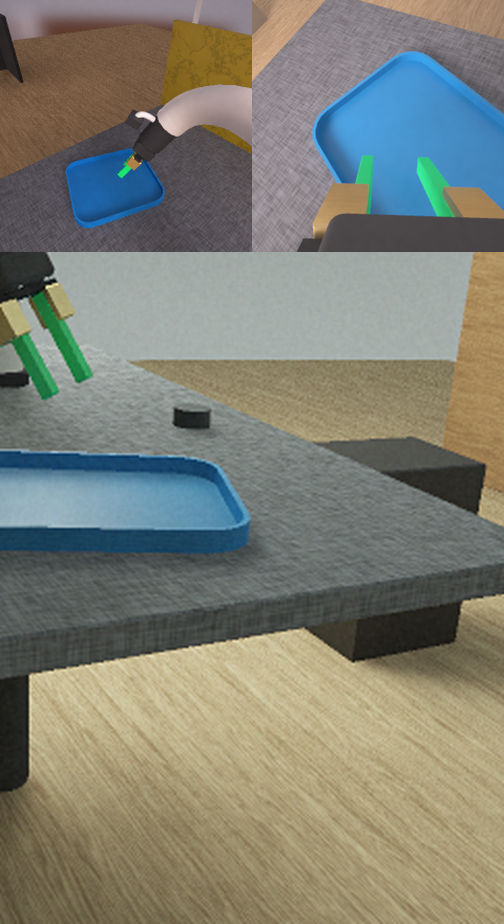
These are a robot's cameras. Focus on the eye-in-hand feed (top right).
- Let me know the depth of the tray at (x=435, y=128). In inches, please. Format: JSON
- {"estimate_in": 10.0}
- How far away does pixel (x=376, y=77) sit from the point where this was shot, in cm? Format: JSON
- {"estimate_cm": 29.2}
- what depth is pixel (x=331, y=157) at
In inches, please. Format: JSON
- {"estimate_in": 10.6}
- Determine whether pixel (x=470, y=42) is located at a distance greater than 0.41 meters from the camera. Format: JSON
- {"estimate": false}
